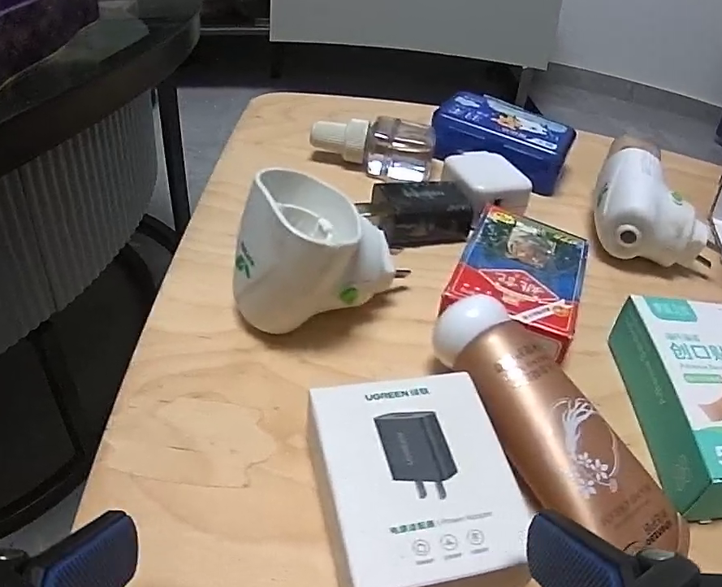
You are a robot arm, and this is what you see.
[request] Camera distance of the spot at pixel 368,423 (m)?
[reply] The depth of the spot at pixel 368,423 is 0.18 m.
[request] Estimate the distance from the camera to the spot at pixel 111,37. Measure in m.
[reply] The camera is separated from the spot at pixel 111,37 by 0.43 m.
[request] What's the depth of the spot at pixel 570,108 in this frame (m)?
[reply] Along the camera's viewing axis, the spot at pixel 570,108 is 1.73 m out.
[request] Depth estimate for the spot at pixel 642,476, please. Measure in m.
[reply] The photo places the spot at pixel 642,476 at a depth of 0.18 m.
